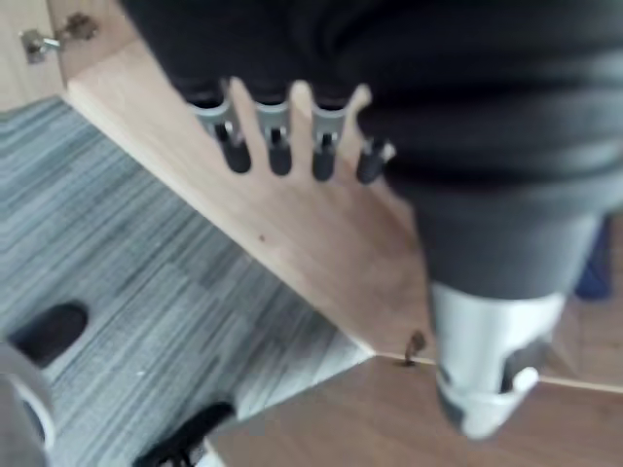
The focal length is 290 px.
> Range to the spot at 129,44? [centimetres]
51 centimetres
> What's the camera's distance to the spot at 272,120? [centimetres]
13 centimetres
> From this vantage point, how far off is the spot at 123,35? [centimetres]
48 centimetres
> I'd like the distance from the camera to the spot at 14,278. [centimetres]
44 centimetres
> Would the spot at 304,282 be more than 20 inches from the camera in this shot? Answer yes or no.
yes
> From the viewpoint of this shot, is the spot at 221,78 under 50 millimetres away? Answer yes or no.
no
